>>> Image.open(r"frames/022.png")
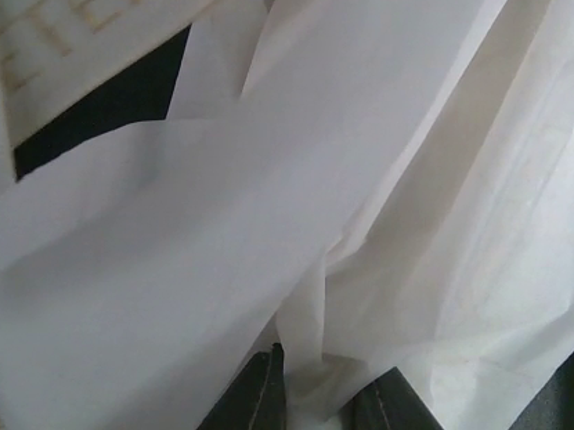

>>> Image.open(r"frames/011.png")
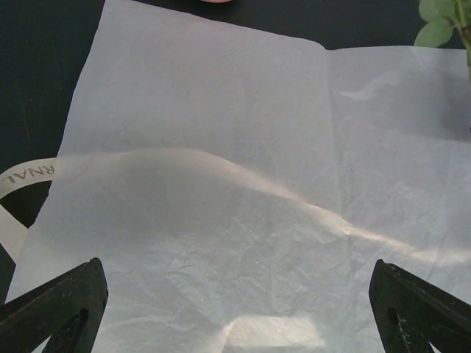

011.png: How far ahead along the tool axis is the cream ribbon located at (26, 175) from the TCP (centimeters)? 12.6 cm
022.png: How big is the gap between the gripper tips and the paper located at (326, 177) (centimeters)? 3.6 cm
